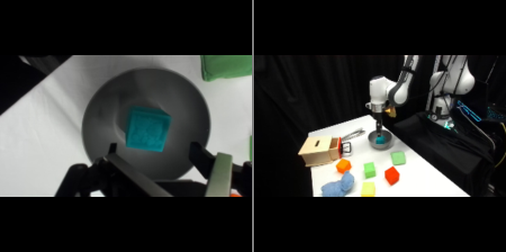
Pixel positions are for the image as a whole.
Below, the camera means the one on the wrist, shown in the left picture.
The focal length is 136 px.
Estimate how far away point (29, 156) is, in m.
0.259
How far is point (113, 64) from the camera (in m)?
0.213
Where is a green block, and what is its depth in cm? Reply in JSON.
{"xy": [225, 67], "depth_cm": 19.6}
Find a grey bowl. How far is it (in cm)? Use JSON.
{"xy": [107, 96], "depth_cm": 19.8}
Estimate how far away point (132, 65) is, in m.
0.214
